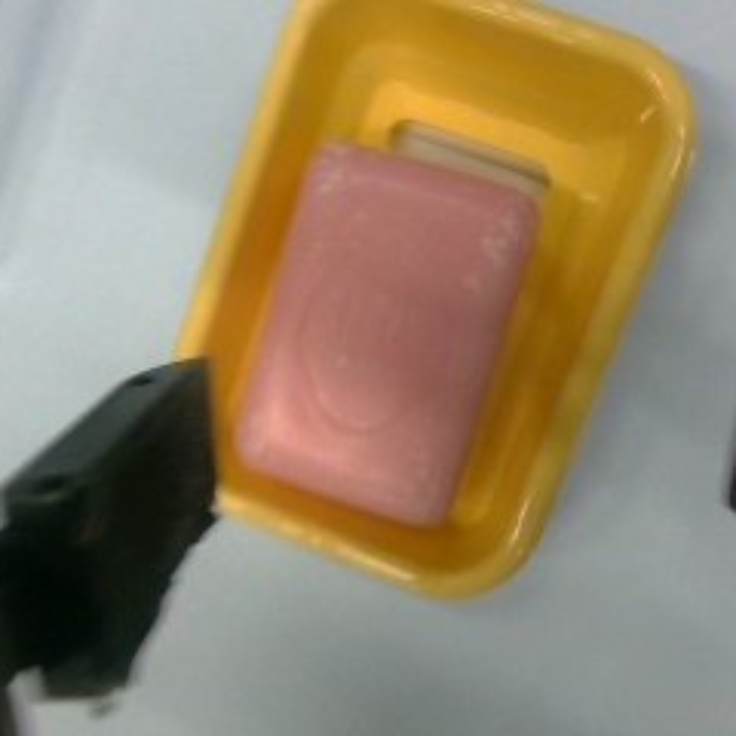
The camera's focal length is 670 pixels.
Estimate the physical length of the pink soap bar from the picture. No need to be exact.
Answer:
around 9 cm
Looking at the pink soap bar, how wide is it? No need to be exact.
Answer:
around 5 cm
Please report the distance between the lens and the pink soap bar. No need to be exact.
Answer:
around 14 cm
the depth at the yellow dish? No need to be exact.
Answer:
around 15 cm
